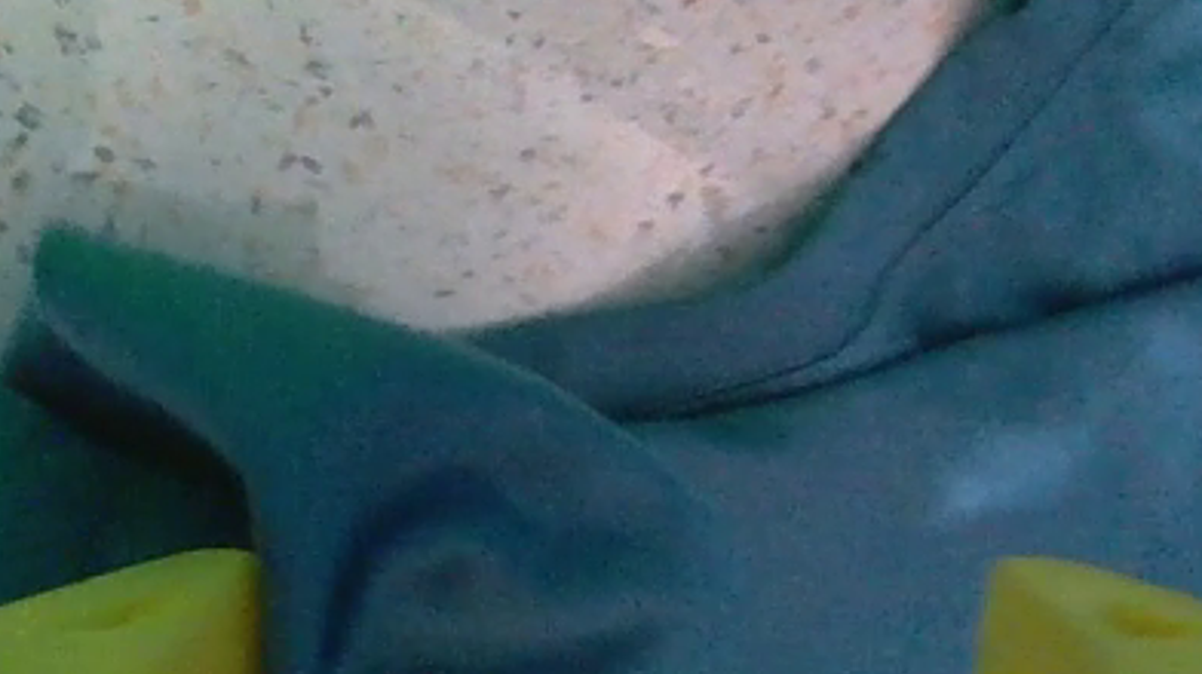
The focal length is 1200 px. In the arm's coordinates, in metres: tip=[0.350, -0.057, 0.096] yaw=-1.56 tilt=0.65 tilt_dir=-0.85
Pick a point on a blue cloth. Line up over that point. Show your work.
Blue cloth: pixel (1096, 369)
Spot straight below the gripper: (462, 498)
Offset right in the picture ≈ 0.140 m
Offset up in the picture ≈ -0.010 m (as if seen from straight overhead; perspective puts the point's pixel above the landing spot)
Picture right, in the arm's axes = (cos(yaw), sin(yaw)) = (cos(-1.56), sin(-1.56)) = (0.011, -1.000)
Picture up, in the arm's axes = (-sin(yaw), cos(yaw)) = (1.000, 0.011)
Move = offset right × picture right + offset up × picture up = 0.140 × (0.011, -1.000) + (-0.010) × (1.000, 0.011) = (-0.008, -0.140) m
Goal = tip + move = (0.350, -0.057) + (-0.008, -0.140) = (0.342, -0.197) m
Length of the move = √((-0.008)² + (-0.140)²) = 0.140 m
Lined up before moving (within 0.02 m)? 0.140 ≥ 0.02, so no
